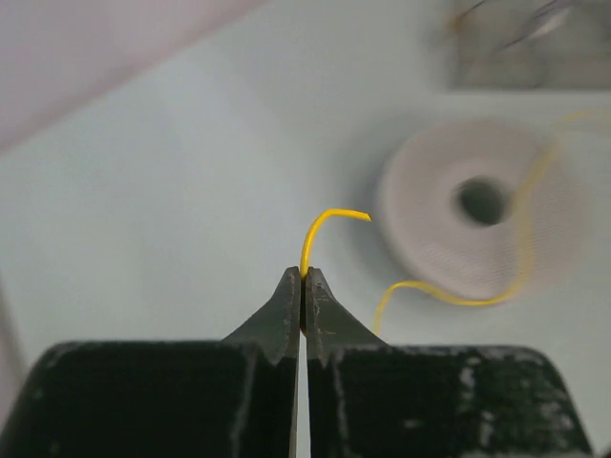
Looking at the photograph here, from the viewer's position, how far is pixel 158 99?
1.725 ft

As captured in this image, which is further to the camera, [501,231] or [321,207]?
[321,207]

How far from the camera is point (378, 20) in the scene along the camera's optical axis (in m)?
0.539

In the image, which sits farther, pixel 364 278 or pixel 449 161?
pixel 364 278

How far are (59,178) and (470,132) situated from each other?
20.42 inches

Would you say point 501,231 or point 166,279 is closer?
point 501,231

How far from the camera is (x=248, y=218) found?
0.454 meters

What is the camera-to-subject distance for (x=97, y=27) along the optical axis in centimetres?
47.7

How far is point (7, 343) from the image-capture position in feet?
1.456

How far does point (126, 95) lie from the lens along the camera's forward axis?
1.750 ft

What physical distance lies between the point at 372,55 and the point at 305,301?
1.631 feet

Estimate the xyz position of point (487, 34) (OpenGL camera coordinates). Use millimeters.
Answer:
(248, 274, -514)

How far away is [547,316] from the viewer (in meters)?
0.390

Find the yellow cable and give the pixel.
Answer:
(334, 212)

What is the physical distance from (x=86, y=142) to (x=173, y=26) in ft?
0.679

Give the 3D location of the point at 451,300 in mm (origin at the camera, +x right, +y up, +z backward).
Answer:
(154, -74, -401)

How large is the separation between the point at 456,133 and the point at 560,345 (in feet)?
0.805

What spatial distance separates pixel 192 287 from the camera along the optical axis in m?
0.432
